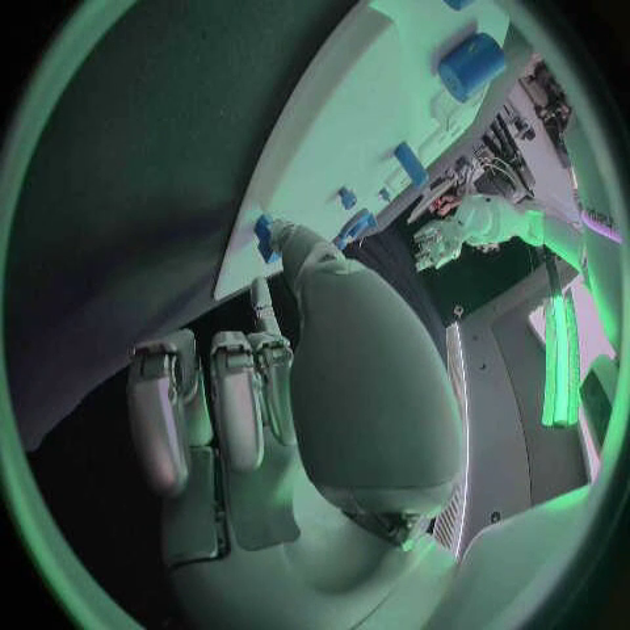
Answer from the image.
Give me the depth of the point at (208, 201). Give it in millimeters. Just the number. 82
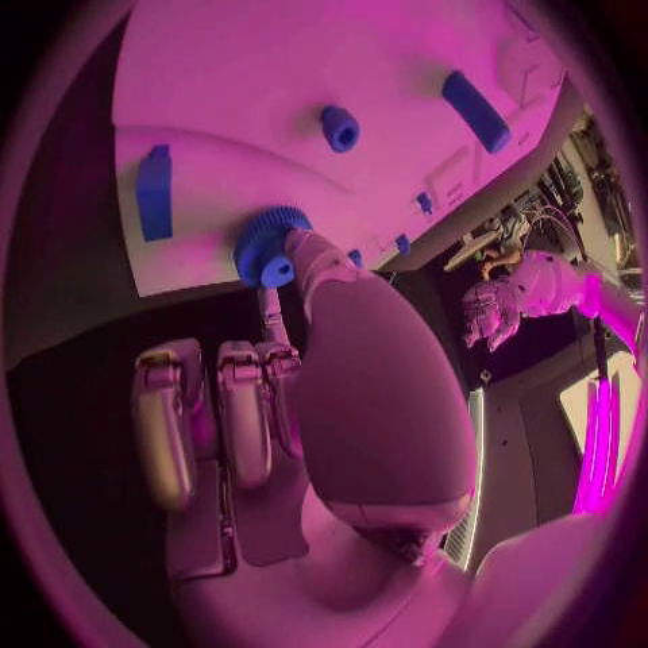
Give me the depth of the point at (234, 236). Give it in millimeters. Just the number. 110
